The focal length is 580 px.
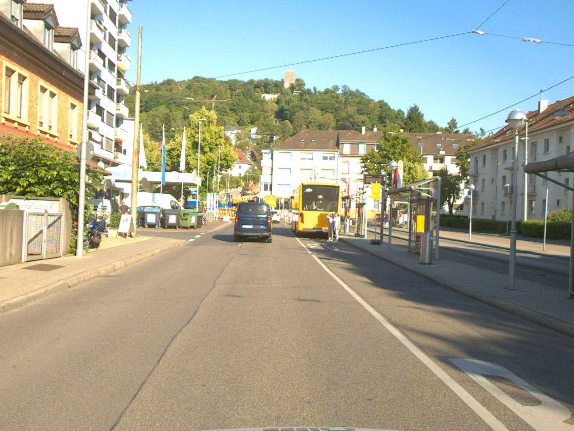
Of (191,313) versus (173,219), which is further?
(173,219)

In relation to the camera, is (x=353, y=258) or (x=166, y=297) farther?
(x=353, y=258)

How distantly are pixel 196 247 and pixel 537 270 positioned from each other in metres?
14.2

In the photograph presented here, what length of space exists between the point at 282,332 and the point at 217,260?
11.6m

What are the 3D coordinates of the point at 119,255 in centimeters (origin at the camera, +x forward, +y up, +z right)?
(1885, -125, -548)

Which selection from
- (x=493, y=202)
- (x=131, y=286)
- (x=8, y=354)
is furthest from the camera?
(x=493, y=202)

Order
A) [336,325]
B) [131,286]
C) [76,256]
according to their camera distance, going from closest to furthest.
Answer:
[336,325]
[131,286]
[76,256]

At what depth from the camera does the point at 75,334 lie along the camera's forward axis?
293 inches

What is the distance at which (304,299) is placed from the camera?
36.1 ft

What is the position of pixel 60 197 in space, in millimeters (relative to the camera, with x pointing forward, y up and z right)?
(17566, 531, -6902)

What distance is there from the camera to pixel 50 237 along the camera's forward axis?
16408 mm

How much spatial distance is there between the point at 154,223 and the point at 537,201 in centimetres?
3923

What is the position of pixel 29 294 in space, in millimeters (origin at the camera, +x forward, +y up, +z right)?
(10420, -1366, -4657)

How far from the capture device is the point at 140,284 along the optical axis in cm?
1286

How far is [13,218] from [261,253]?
417 inches

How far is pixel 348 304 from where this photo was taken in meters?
10.4

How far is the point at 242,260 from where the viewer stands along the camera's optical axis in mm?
19361

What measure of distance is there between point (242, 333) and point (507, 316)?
4.75 m

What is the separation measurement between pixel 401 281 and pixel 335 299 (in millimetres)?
4387

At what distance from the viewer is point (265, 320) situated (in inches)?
335

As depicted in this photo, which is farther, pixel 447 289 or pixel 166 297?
pixel 447 289

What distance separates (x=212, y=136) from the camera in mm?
78066

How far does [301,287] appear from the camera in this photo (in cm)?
1260
